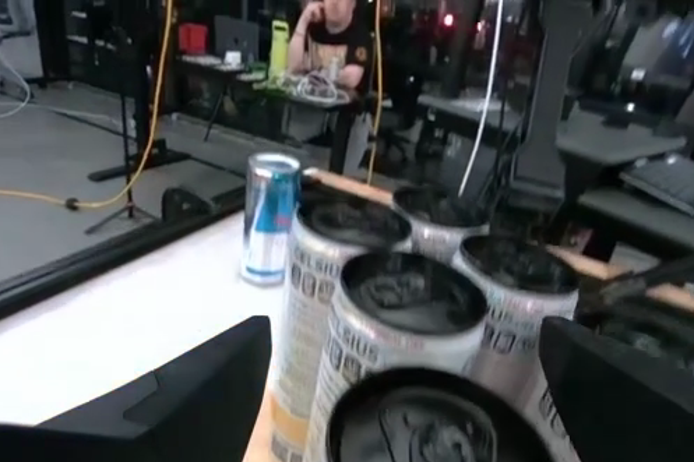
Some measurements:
(1) Going from the black-topped can at (446, 221) to the silver-and-blue can at (275, 168), what are the camera-frame left/right, up/down and forward/back distances? Answer in meters.
Solution: 0.128 meters left; 0.070 meters up; 0.227 meters forward
(2) gripper needs to avoid the silver can at (344, 228) — move left or right?
Solution: right
(3) When the silver can at (344, 228) is moved over to the silver-and-blue can at (275, 168), does it end up farther from the camera or closer to it?
Solution: farther
